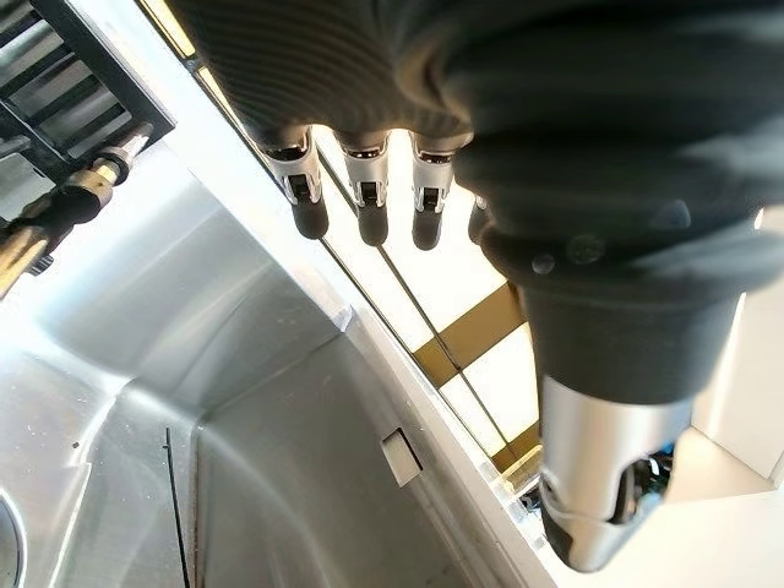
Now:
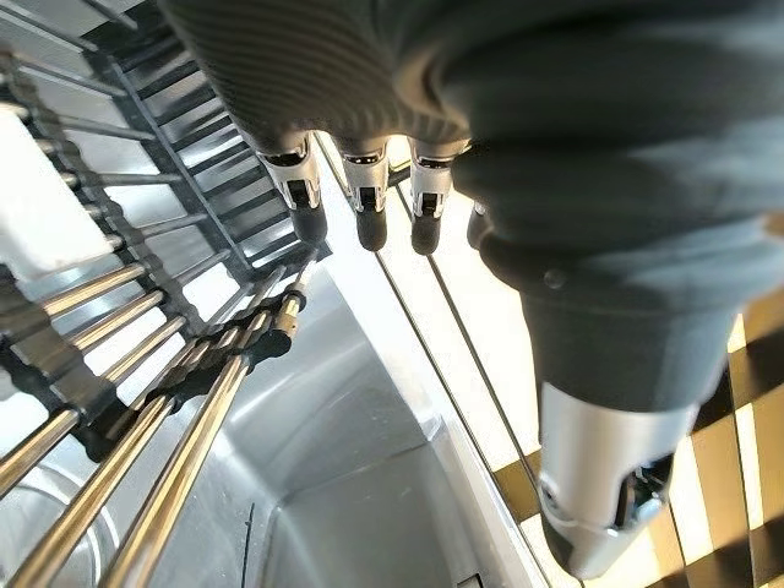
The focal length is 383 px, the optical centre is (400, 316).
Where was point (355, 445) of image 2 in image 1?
[267, 350]
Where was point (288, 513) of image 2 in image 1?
[211, 429]
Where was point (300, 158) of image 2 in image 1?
on the gripper
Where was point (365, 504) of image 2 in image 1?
[289, 400]
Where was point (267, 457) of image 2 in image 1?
[173, 382]
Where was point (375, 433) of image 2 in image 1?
[286, 334]
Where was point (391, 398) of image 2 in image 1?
[295, 297]
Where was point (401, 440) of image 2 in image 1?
[314, 337]
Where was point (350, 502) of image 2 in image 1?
[274, 403]
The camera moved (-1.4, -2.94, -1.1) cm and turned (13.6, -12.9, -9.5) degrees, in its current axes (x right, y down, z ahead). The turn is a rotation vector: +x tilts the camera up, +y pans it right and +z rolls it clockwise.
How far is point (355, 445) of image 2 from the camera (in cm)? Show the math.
In image 1: (267, 350)
Lens distortion: small
Corrected for the turn = (267, 350) rotated by (-13.6, 12.9, 9.5) degrees = (343, 425)
Disparity in y = 425 - 445 = -20 px
Pixels from centre = 425 - 316 = 109 px
Depth = (focal length * move down - pixels from centre * move ahead) / disparity = (383 * (-2.94) - 109 * (-1.1)) / (-20) = (-1126.02 - (-119.9)) / (-20) = -1006.12 / (-20) = 50.3 cm
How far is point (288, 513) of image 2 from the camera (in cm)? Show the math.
In image 1: (211, 429)
Lens distortion: small
Corrected for the turn = (211, 429) rotated by (-13.6, 12.9, 9.5) degrees = (274, 494)
Disparity in y = 494 - 513 = -19 px
Pixels from centre = 494 - 316 = 178 px
Depth = (focal length * move down - pixels from centre * move ahead) / disparity = (383 * (-2.94) - 178 * (-1.1)) / (-19) = (-1126.02 - (-195.8)) / (-19) = -930.22 / (-19) = 49.0 cm
